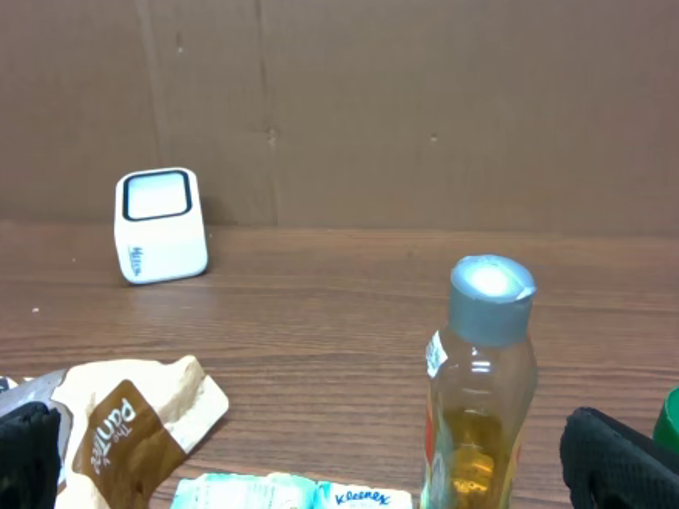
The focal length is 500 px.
Query: Estimate the distance from the camera to the packet at [139, 406].
A: 113mm
B: 299mm
C: 184mm
D: 485mm
Result: B
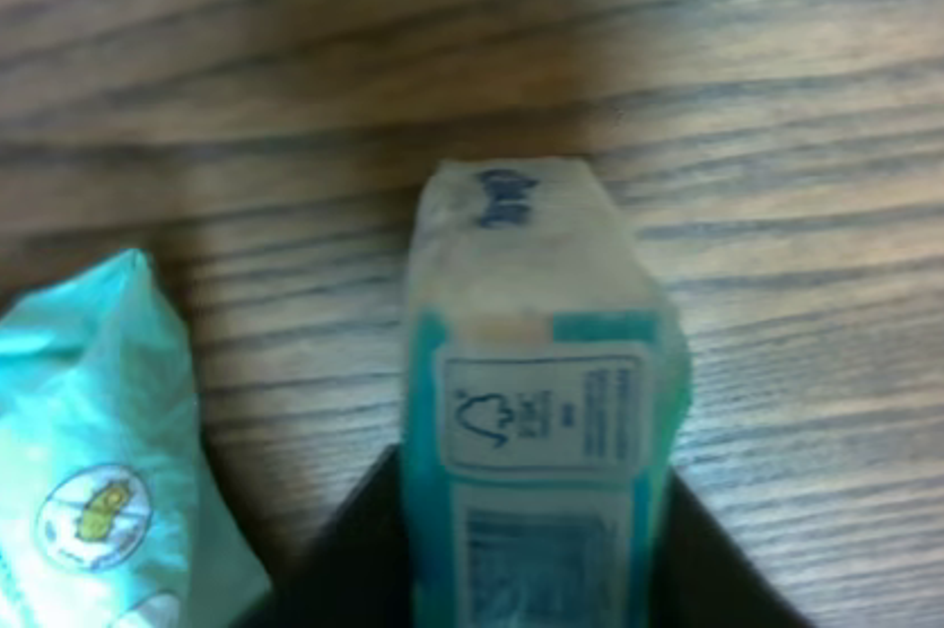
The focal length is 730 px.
Query: Estimate the distance from the camera to the teal packet at [35, 516].
A: 56mm
B: 23mm
C: 36mm
D: 87mm
Result: D
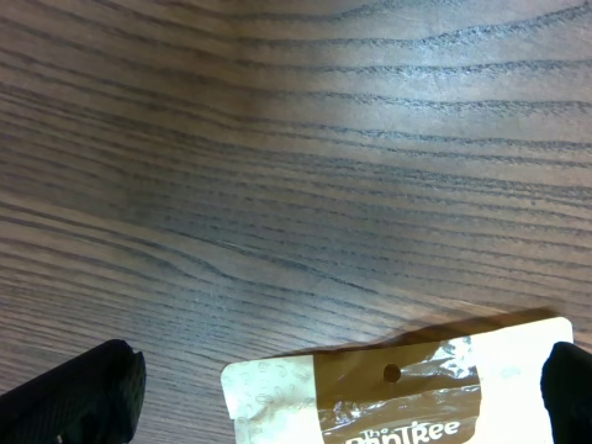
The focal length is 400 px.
Query: Estimate the distance from the camera to the brown pouch at [449, 390].
A: 736mm
B: 170mm
C: 354mm
Result: B
